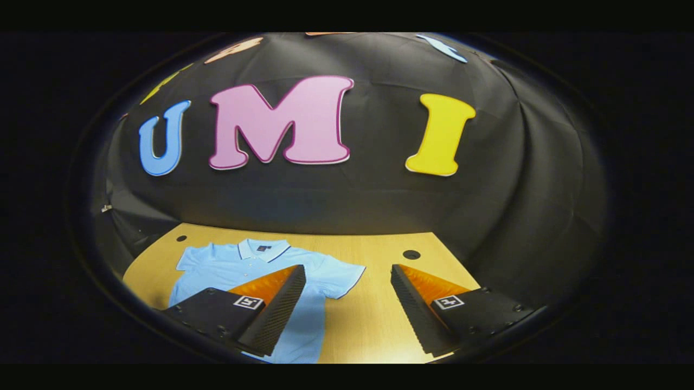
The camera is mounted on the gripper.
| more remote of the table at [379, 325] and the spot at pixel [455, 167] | The spot at pixel [455, 167]. |
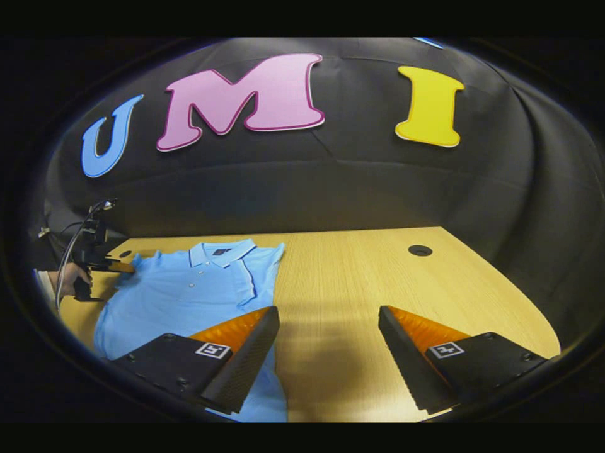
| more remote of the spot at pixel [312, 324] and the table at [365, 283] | The table at [365, 283]. |
